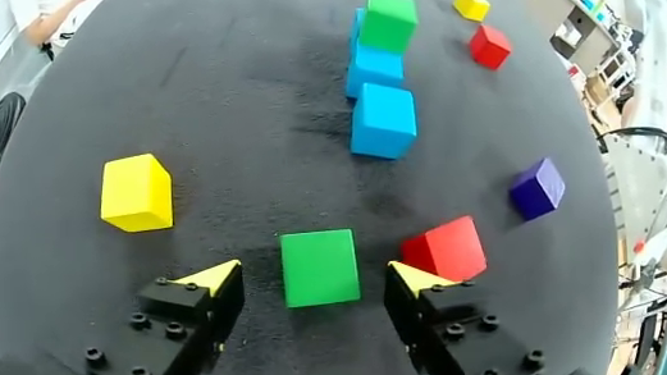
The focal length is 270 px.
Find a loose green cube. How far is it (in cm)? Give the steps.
Position in the image: (320, 268)
Edge pixels: (281, 272), (358, 263)
Size in the image = √((358 - 281)² + (272 - 263)²) = 78 px
True size ≈ 3.0 cm
Depth = focal length · true size / size in the image = 270 · 3.0 / 78 = 10.4 cm
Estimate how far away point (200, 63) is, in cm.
18.0
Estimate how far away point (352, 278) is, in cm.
9.9
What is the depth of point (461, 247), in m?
0.11
